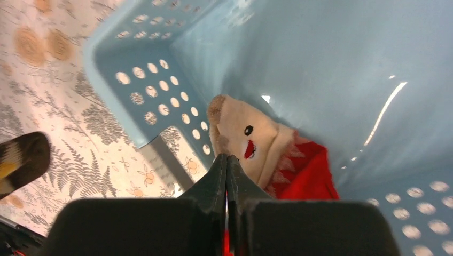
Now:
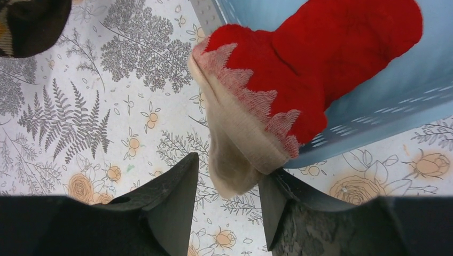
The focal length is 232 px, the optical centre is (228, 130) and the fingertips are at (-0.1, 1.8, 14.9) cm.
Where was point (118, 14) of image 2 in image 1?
[88, 83]
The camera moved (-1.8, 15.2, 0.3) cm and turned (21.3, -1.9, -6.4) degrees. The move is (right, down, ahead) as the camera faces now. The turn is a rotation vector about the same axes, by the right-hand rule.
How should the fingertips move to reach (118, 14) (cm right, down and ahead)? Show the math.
Same point in image 1: (88, 83)
Lens distortion: small
Corrected for the turn = (88, 83) rotated by (-21.3, 1.9, 6.4) degrees = (102, 156)
Parallax in y = 156 − 14 = 142 px
Pixels from centre = 156 − 130 = 26 px
Depth = (focal length × move down − pixels from centre × move ahead) ÷ parallax = (232 × 15.2 − 26 × 0.3) ÷ 142 = (3526.4 − 7.8) ÷ 142 = 3518.6 ÷ 142 = 24.8 cm
Right of the camera ≈ -12.0 cm
Down from the camera ≈ -12.7 cm
Offset = (right, down, depth) − fingertips = (-12.0, -12.7, 24.8) − (-0.1, 1.8, 14.9) = (-11.9, -14.5, 9.9) cm
Is that point where the fingertips would close? no
